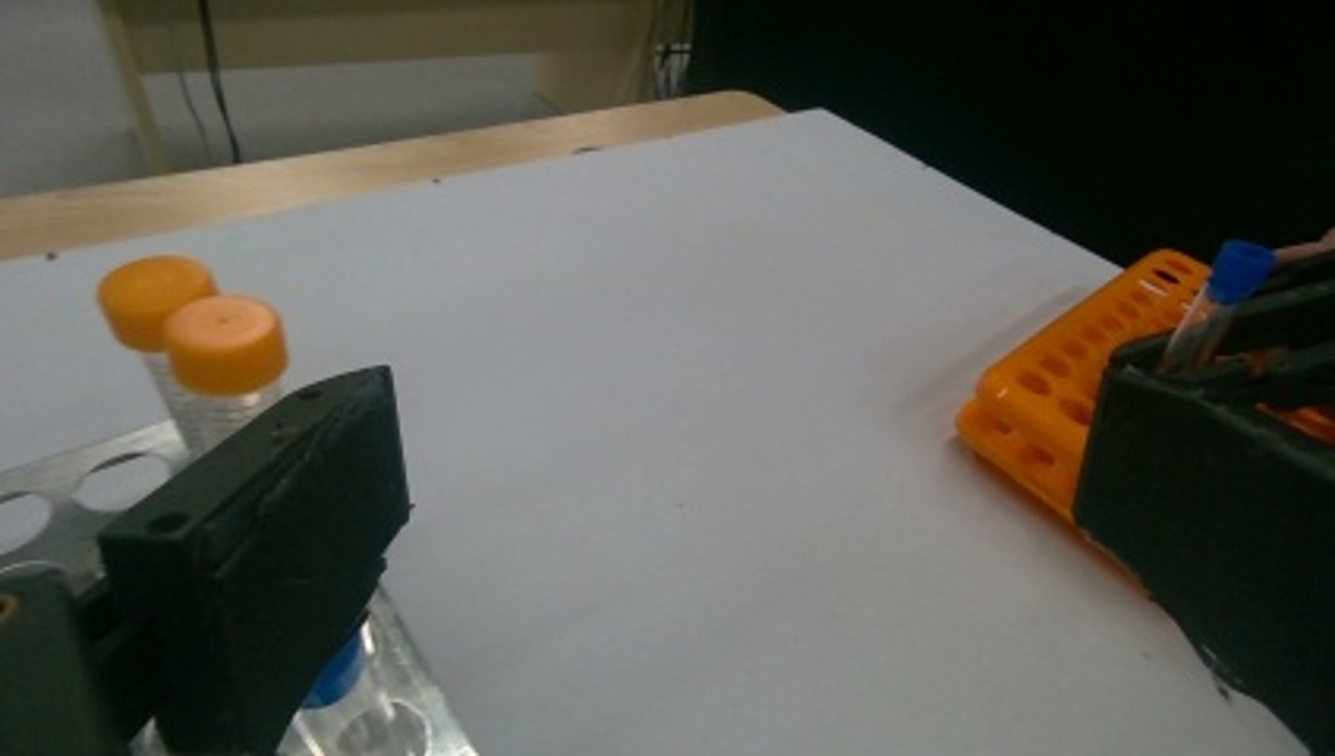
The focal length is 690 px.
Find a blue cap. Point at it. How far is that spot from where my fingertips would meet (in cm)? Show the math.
Where the fingertips would meet: pixel (728, 390), depth ≈ 11.2 cm
Blue cap: pixel (1245, 259), depth ≈ 24.0 cm
Forward = object depth - fingertip depth = 24.0 - 11.2 = 12.8 cm
Right of the fingertips ≈ 19.5 cm
Down from the fingertips ≈ -4.4 cm
Total distance = √(forward² + right² + down²) = √(12.8² + 19.5² + (-4.4)²) = 23.7 cm
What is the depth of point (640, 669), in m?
0.23
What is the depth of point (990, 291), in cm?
45.4
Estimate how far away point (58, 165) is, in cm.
158.7
